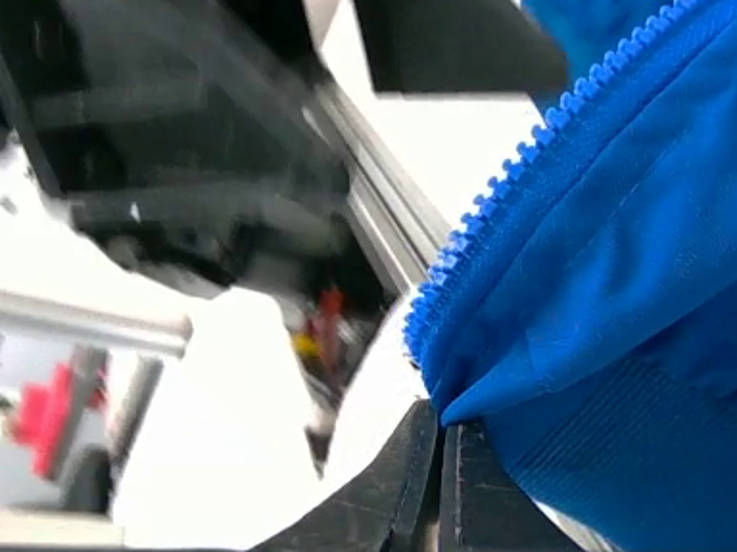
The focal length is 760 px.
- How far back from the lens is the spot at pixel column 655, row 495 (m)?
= 0.150
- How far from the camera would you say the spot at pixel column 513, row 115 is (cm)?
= 38.8
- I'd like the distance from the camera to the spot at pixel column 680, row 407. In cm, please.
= 15.1
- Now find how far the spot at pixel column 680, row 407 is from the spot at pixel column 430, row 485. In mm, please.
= 76
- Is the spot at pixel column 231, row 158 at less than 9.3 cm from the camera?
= No.
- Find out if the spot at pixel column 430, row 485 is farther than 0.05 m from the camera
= Yes.
